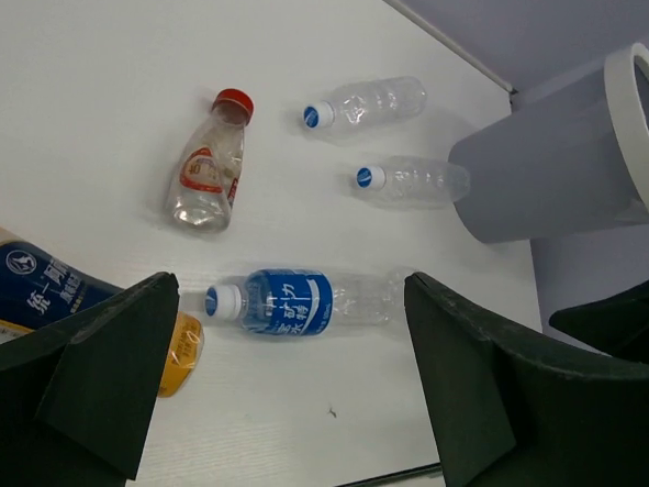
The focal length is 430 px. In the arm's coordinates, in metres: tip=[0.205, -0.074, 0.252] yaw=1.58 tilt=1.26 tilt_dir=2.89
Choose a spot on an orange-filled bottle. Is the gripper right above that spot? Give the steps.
Orange-filled bottle: at (20, 289)
Where the gripper would land: (109, 319)
Error right in the picture ≈ -0.067 m
Error up in the picture ≈ 0.012 m
Picture right, in the arm's axes = (cos(yaw), sin(yaw)) = (cos(1.58), sin(1.58)) = (-0.009, 1.000)
Picture up, in the arm's axes = (-sin(yaw), cos(yaw)) = (-1.000, -0.009)
Move = error right · picture right + error up · picture up = -0.067 · (-0.009, 1.000) + 0.012 · (-1.000, -0.009) = (-0.011, -0.067) m
New position = tip + move = (0.205, -0.074) + (-0.011, -0.067) = (0.194, -0.141) m
Distance to move = √((-0.011)² + (-0.067)²) = 0.068 m
Lined up (within 0.02 m)? 0.068 ≥ 0.02, so no
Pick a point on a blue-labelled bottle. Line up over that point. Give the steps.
Blue-labelled bottle: at (289, 302)
Where the gripper would land: (109, 319)
Error right in the picture ≈ 0.134 m
Error up in the picture ≈ 0.016 m
Picture right, in the arm's axes = (cos(yaw), sin(yaw)) = (cos(1.58), sin(1.58)) = (-0.009, 1.000)
Picture up, in the arm's axes = (-sin(yaw), cos(yaw)) = (-1.000, -0.009)
Move = error right · picture right + error up · picture up = 0.134 · (-0.009, 1.000) + 0.016 · (-1.000, -0.009) = (-0.017, 0.134) m
New position = tip + move = (0.205, -0.074) + (-0.017, 0.134) = (0.188, 0.060) m
Distance to move = √((-0.017)² + 0.134²) = 0.135 m
Lined up before moving (within 0.02 m)? 0.135 ≥ 0.02, so no
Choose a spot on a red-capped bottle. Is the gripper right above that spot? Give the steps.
Red-capped bottle: at (209, 168)
Where the gripper would land: (109, 319)
Error right in the picture ≈ 0.055 m
Error up in the picture ≈ 0.125 m
Picture right, in the arm's axes = (cos(yaw), sin(yaw)) = (cos(1.58), sin(1.58)) = (-0.009, 1.000)
Picture up, in the arm's axes = (-sin(yaw), cos(yaw)) = (-1.000, -0.009)
Move = error right · picture right + error up · picture up = 0.055 · (-0.009, 1.000) + 0.125 · (-1.000, -0.009) = (-0.125, 0.054) m
New position = tip + move = (0.205, -0.074) + (-0.125, 0.054) = (0.080, -0.020) m
Distance to move = √((-0.125)² + 0.054²) = 0.136 m
Lined up (within 0.02 m)? 0.136 ≥ 0.02, so no
